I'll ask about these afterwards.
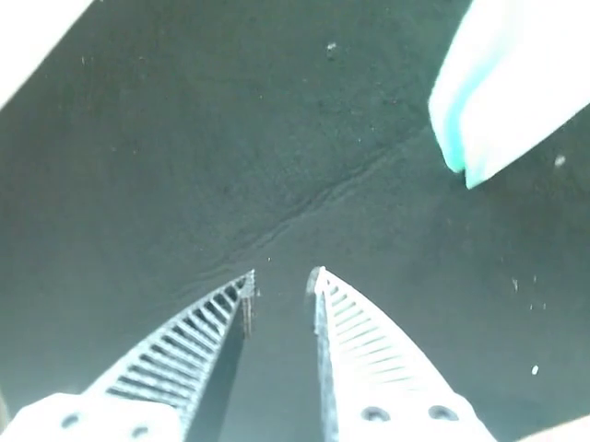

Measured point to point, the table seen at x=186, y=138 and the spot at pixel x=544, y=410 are 0.336 m apart.
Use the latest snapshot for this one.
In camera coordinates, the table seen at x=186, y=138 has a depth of 0.371 m.
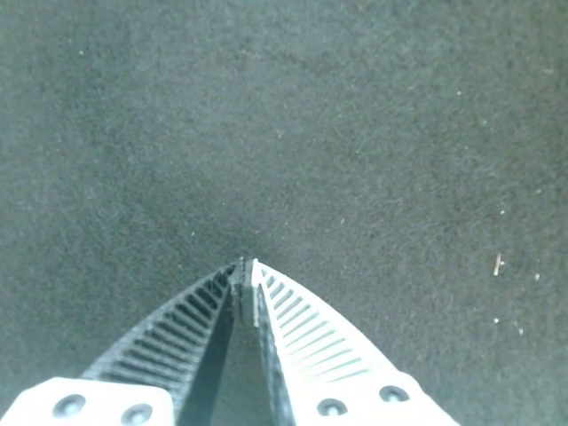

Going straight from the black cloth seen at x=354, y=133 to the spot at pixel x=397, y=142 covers 0.018 m.
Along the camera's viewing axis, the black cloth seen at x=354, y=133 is 0.171 m out.
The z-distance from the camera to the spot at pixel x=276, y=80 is 0.173 m.
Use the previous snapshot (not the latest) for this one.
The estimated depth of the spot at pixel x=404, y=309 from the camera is 0.294 m.
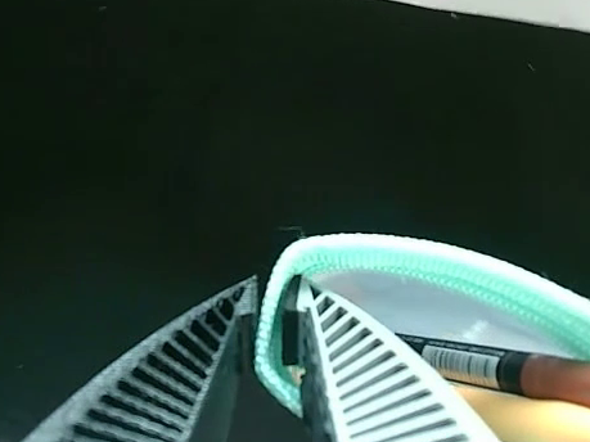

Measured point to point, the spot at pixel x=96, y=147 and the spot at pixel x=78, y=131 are 0.013 m apart.
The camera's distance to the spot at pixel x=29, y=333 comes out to 0.272 m.
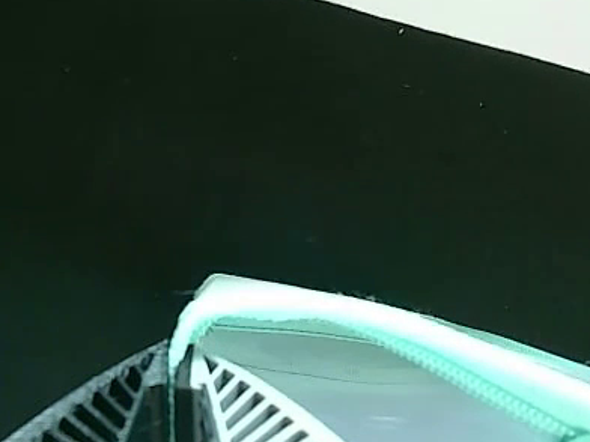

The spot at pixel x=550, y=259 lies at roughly 0.339 m from the camera.
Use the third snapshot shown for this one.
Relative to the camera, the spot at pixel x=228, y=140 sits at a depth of 0.291 m.
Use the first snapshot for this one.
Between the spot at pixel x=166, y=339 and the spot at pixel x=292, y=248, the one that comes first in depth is the spot at pixel x=166, y=339.
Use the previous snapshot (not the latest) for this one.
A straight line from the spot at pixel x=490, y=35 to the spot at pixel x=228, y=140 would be 0.148 m long.
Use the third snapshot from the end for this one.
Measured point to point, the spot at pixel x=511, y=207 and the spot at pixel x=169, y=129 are 0.148 m apart.
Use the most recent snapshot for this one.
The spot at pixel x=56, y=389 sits 0.274 m from the camera.
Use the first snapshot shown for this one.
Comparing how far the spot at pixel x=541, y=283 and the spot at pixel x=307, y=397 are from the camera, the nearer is the spot at pixel x=541, y=283.
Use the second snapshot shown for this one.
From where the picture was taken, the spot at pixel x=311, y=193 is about 0.174 m away.
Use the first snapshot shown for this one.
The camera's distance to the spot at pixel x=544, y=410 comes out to 0.258 m.
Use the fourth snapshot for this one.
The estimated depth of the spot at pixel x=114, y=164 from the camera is 0.310 m.
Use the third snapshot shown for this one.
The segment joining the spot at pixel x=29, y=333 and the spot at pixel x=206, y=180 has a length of 0.106 m.
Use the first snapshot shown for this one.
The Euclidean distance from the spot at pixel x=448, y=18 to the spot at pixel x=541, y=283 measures 0.186 m.
